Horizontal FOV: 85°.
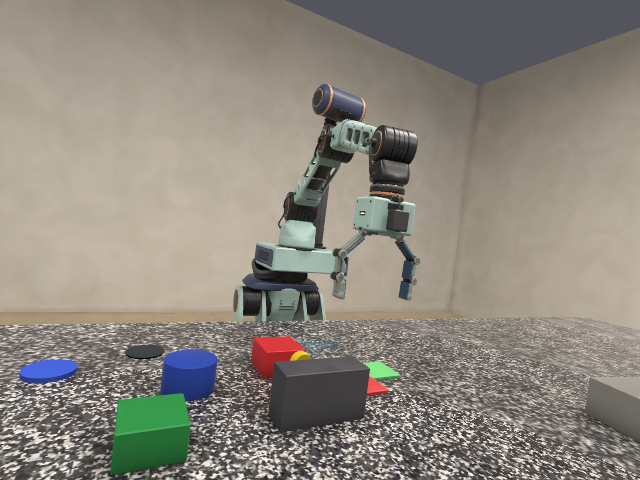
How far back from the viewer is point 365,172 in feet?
15.378

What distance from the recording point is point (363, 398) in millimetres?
539

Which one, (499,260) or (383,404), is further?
(499,260)

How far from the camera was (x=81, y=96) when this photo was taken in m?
3.214

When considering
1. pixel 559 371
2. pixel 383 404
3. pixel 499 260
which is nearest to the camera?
pixel 383 404

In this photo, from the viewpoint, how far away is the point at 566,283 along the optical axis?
162.78 inches

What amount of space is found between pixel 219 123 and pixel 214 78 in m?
0.462

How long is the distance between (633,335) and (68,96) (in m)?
4.309

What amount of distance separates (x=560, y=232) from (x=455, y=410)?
453.1 centimetres

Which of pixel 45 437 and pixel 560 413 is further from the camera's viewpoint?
pixel 560 413

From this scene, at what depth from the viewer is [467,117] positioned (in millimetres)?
5460

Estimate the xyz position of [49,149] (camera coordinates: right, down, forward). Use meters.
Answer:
(-2.417, -0.809, 3.140)

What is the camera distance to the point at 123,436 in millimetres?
369

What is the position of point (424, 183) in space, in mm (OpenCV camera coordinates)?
(1538, -832, 5173)

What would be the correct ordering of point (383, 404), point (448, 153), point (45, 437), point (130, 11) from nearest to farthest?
point (45, 437), point (383, 404), point (130, 11), point (448, 153)

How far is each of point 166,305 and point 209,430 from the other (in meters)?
3.573

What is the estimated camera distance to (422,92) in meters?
5.014

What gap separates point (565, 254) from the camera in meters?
4.173

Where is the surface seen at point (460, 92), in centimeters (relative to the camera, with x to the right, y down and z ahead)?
(213.9, -224.5, 534.9)

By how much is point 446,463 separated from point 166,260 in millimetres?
3654

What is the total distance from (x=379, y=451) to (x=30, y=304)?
382.8 cm

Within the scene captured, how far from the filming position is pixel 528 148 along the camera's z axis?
4.698 m

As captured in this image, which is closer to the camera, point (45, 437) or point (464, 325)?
point (45, 437)
